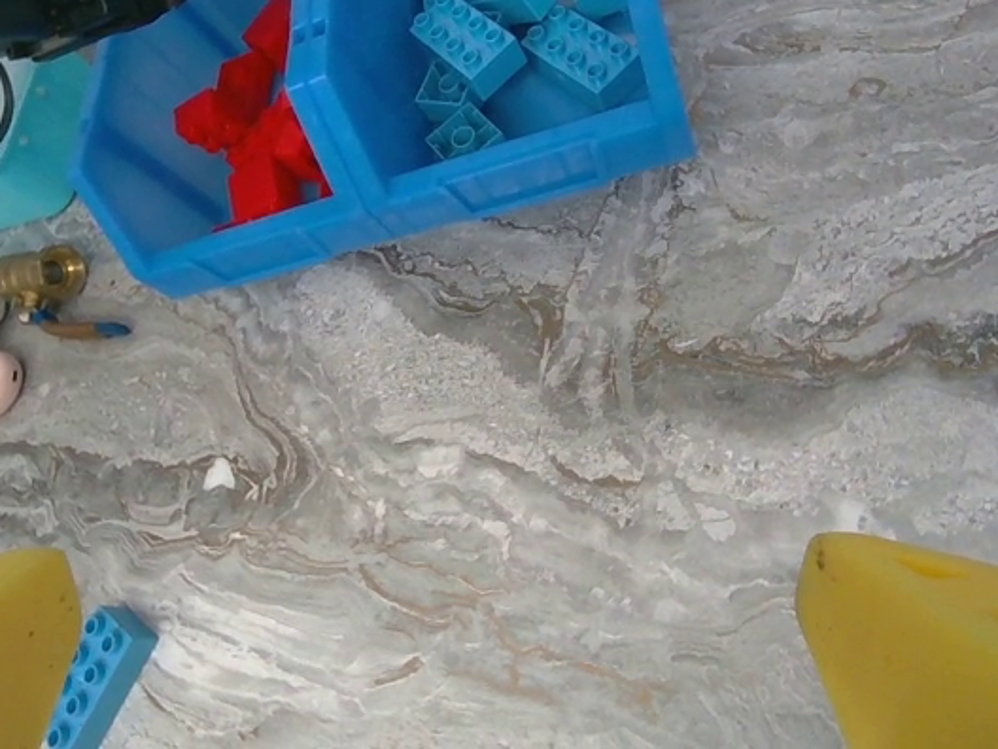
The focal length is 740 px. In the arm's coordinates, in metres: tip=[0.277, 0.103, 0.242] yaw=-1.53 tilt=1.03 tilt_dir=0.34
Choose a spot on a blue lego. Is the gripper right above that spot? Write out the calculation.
Blue lego: pixel (97, 674)
Going straight down, the gripper lands at: (709, 660)
Gap right in the image ≈ -0.293 m
Gap up in the image ≈ 0.003 m
Image right, in the arm's axes = (cos(yaw), sin(yaw)) = (cos(-1.53), sin(-1.53)) = (0.041, -0.999)
Image up, in the arm's axes = (-sin(yaw), cos(yaw)) = (0.999, 0.041)
Move = gap right * image right + gap up * image up = -0.293 * (0.041, -0.999) + 0.003 * (0.999, 0.041) = (-0.009, 0.293) m
New position = tip + move = (0.277, 0.103) + (-0.009, 0.293) = (0.268, 0.396) m
Length of the move = sqrt((-0.009)^2 + 0.293^2) = 0.293 m
Lined up (within 0.02 m)? 0.293 >= 0.02, so no
